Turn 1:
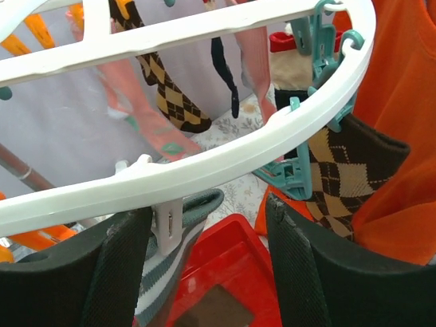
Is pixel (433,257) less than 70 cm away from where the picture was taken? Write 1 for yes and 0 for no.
1
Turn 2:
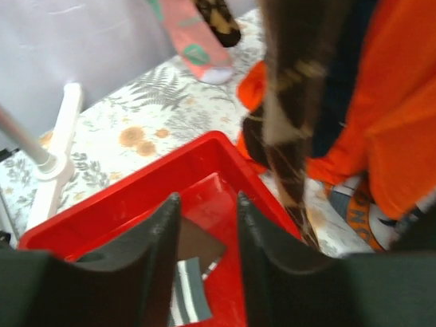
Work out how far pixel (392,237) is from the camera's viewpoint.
38.6 cm.
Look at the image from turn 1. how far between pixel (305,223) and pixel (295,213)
1.2 cm.
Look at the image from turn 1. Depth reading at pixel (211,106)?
76.7 cm.
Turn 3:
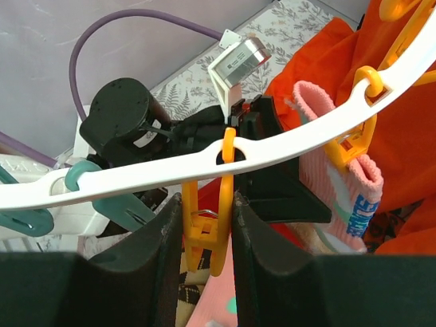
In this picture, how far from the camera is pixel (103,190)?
12.2 cm.
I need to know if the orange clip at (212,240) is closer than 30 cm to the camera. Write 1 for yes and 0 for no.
1
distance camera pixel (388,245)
28.1 cm.
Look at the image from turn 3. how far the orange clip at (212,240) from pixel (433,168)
24.3 cm.
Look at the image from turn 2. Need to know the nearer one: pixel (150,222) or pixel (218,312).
Pixel (150,222).
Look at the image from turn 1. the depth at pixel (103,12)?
21.0 cm.
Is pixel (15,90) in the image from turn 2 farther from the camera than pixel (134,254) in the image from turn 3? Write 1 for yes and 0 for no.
1
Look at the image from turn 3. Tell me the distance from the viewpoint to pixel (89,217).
27.4 cm.
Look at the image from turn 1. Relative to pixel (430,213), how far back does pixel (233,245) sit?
33.8 cm.
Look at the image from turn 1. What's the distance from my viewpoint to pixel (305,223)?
10.5 cm.
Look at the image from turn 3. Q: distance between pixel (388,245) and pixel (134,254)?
27.2 cm.
